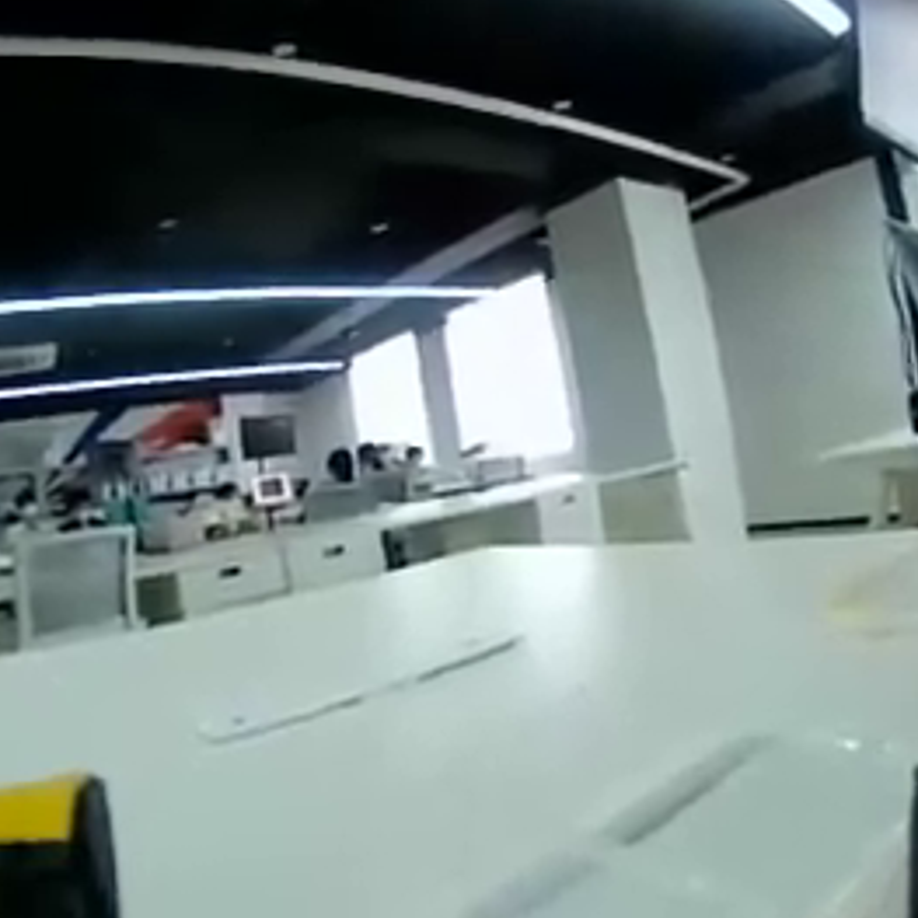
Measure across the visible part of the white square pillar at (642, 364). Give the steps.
True size ≈ 104.9 cm
Edges: (569, 377), (717, 352)
Apparent size = √((717 - 569)² + (377 - 352)²) = 150 px
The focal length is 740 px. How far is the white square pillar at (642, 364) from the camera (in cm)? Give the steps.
Distance = focal length × true size / apparent size = 740 × 104.9 / 150 = 517.5 cm
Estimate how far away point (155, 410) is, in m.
6.648
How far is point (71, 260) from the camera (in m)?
4.229
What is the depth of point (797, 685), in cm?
41.9
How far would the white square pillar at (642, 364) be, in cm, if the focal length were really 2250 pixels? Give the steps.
Distance = focal length × true size / apparent size = 2250 × 104.9 / 150 = 1573.5 cm
